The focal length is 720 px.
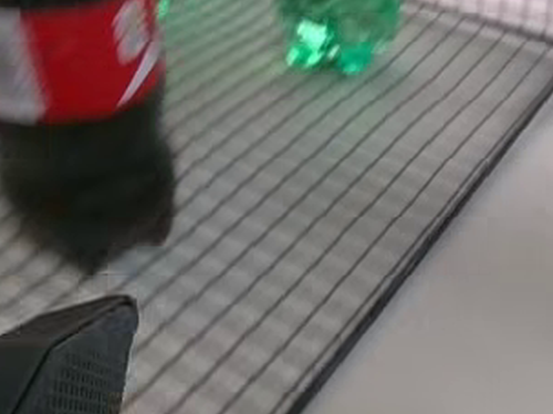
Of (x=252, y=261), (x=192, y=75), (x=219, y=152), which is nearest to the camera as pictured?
(x=252, y=261)

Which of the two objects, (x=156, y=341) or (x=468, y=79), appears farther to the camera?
(x=468, y=79)

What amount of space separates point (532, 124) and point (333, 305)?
148mm

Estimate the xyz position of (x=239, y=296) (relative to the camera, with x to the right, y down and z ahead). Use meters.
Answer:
(-0.013, 0.031, 0.248)

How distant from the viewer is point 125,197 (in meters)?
0.239

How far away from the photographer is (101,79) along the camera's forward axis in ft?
0.688

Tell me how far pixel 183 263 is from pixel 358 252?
0.064 metres

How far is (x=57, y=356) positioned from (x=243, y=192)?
21.4 centimetres

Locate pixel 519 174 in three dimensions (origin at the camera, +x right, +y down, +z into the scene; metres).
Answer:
(0.102, -0.014, 0.299)

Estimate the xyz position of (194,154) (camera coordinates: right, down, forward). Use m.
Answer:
(-0.035, -0.022, 0.309)

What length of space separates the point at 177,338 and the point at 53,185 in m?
0.062

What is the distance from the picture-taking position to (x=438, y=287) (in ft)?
0.819

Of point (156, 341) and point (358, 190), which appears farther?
point (358, 190)

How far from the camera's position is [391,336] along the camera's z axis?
0.765ft

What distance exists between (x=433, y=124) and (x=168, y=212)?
13.5cm

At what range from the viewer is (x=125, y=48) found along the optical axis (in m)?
0.210

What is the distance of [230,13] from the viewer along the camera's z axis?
1.343ft

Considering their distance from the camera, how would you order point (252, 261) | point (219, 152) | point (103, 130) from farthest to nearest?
1. point (219, 152)
2. point (252, 261)
3. point (103, 130)

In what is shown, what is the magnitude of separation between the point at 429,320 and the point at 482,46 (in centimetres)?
19.7

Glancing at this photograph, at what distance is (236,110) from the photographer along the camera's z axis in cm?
33.5

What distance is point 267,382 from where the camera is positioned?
220 millimetres

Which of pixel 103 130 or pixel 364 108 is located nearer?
pixel 103 130

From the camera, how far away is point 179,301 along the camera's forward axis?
246mm
